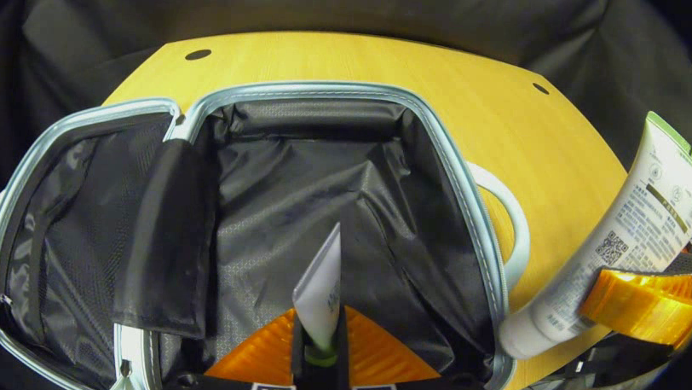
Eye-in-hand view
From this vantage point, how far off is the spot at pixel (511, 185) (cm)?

Around 32.4 cm.

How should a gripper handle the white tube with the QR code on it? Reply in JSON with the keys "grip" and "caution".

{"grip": "hold it gently around the body", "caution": "avoid squeezing hard, since the tube is soft and its contents could come out"}

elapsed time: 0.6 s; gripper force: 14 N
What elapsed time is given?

0.6 s

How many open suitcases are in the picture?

Just one

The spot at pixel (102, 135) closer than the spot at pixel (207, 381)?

No.

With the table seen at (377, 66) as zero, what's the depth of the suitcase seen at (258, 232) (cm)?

Around -24.0 cm.

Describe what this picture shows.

An open, empty-looking suitcase with a black lining and pale blue edges lies on a light wooden table, with orange gripper fingers and white tubes in the foreground.

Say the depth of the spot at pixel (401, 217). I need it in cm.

Around 24.3 cm.

